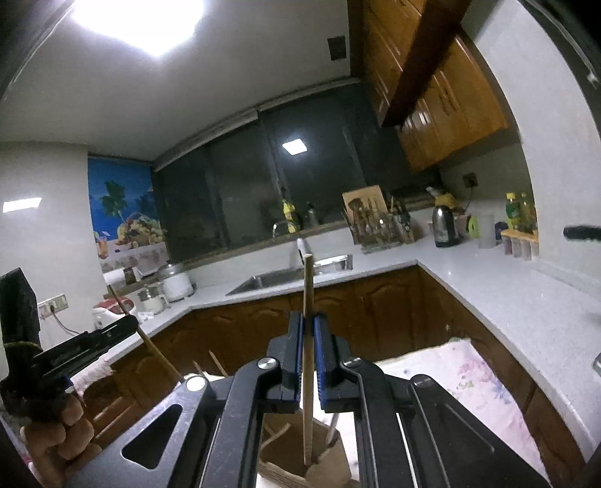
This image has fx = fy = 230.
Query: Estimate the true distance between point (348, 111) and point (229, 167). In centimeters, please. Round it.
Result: I get 108 centimeters.
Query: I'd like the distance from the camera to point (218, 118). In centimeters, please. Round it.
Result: The camera is 164 centimeters from point (218, 118).
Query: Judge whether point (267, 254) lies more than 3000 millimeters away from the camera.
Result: No
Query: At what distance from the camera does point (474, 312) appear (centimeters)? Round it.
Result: Roughly 45 centimeters from the viewpoint.
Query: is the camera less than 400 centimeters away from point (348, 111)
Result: Yes
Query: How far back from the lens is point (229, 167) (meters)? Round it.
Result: The depth is 1.77 meters.
